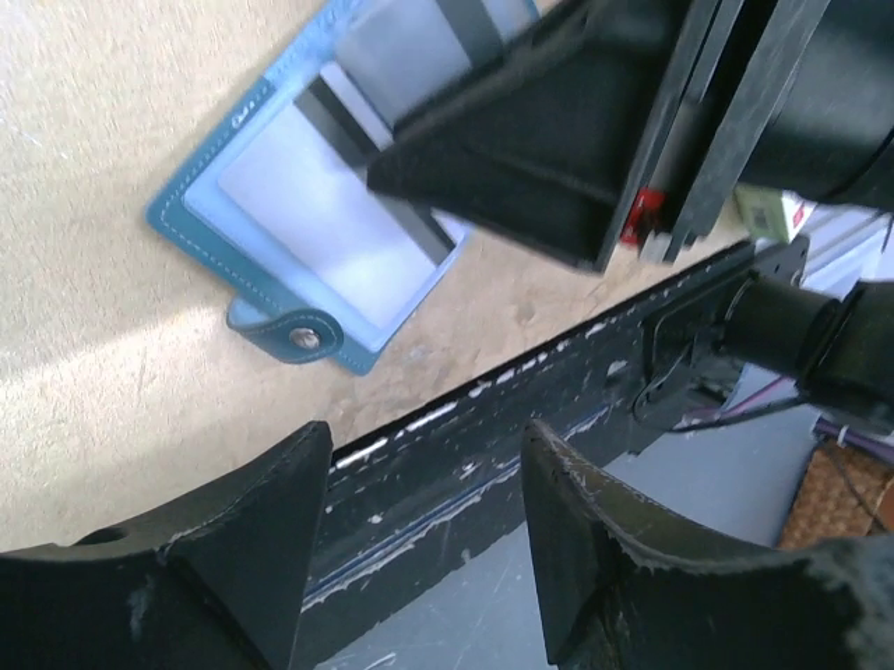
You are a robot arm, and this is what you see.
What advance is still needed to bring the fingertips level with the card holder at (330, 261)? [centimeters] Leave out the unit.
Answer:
7.3
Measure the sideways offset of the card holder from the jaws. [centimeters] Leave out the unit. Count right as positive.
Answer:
-3.6
